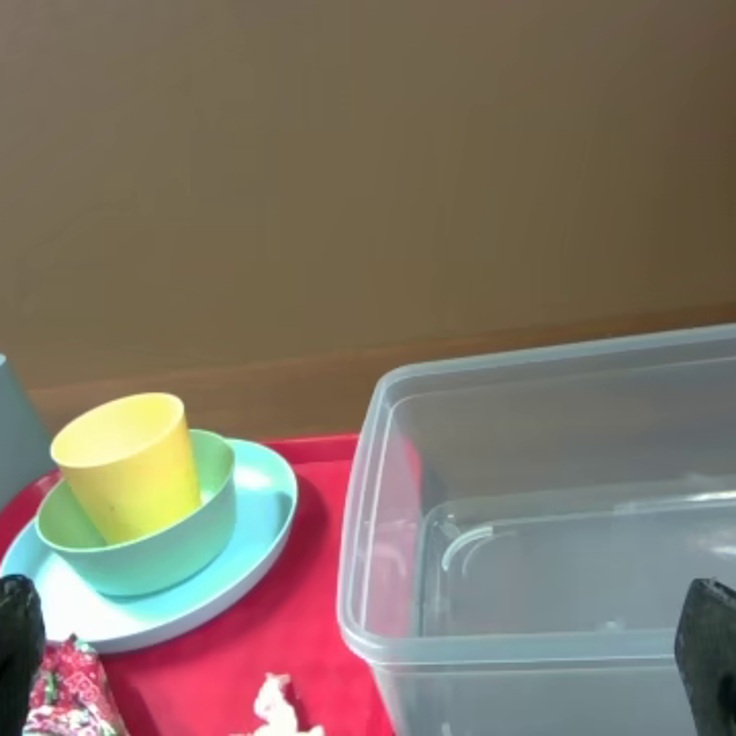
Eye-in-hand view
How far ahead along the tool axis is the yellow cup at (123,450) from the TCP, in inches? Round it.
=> 9in
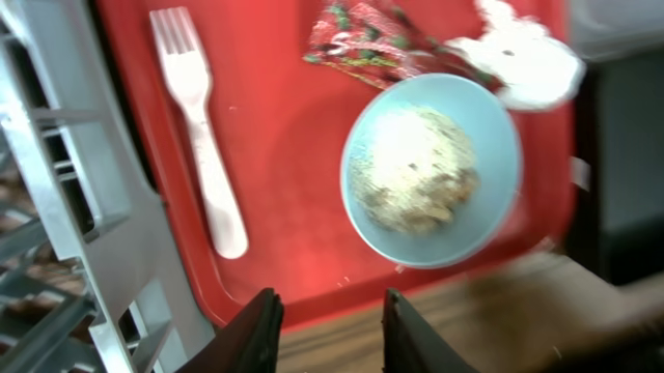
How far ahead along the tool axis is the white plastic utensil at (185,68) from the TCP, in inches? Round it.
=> 6in
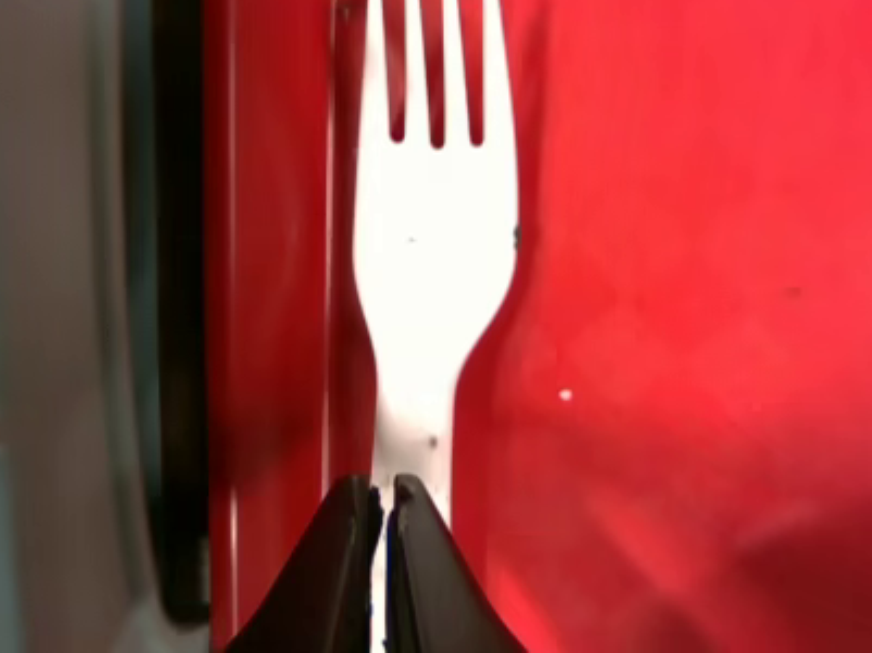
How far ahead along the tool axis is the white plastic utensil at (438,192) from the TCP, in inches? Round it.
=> 1in
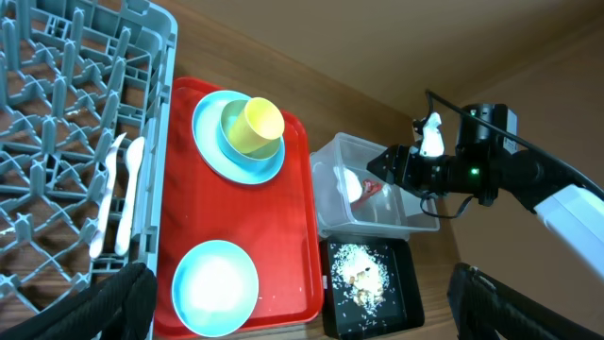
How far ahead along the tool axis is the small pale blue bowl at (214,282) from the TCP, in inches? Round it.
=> 10in
